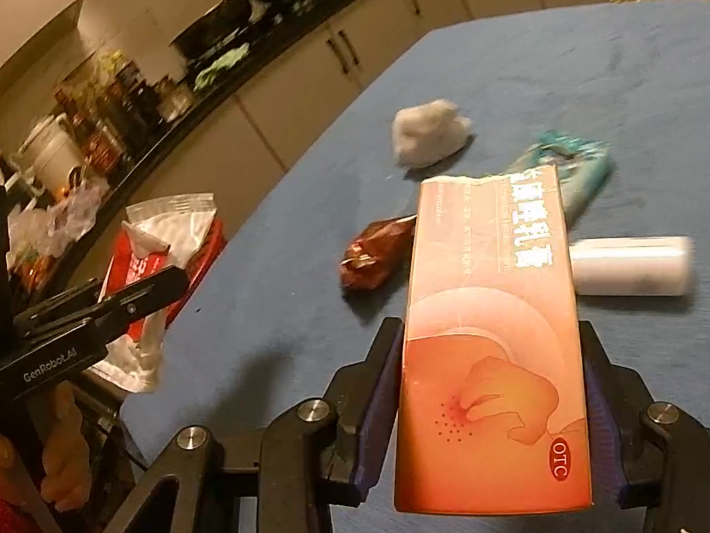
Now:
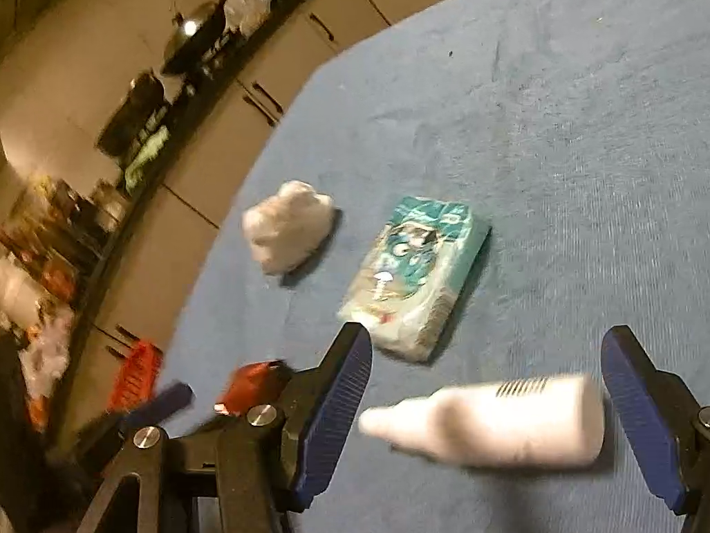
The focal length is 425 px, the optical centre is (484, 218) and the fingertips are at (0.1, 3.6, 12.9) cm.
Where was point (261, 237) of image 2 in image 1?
[413, 130]
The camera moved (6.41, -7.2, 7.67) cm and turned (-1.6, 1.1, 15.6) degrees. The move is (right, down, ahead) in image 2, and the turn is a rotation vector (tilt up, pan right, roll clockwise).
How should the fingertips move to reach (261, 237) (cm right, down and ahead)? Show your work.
Same point in image 1: (413, 130)
Lens distortion: too large to triangulate
Depth ~ 24.9 cm
Right of the camera ~ -14.5 cm
Down from the camera ~ 1.2 cm
From the fingertips = (right, down, depth) - fingertips = (-14.5, 1.2, 24.9) - (0.1, 3.6, 12.9) = (-14.6, -2.4, 12.0) cm
Would closing now pinch that exact spot? no
